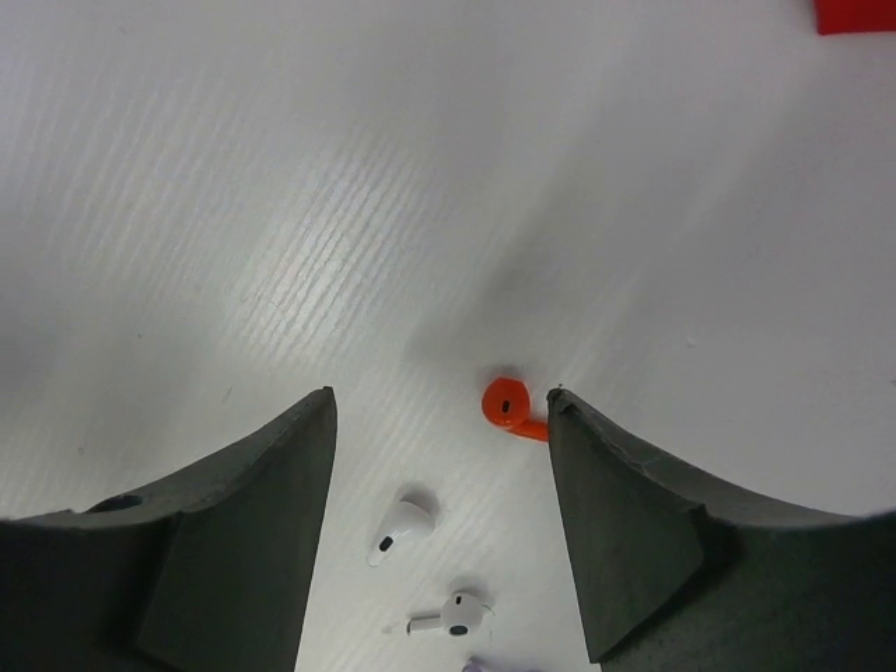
Is the red earbud located on the left relative to the gripper in this image?
=> No
How far should I advance the hand so its fingertips are level with the red earbud? Use centimetres. Tell me briefly.
=> Close to 1.4 cm.
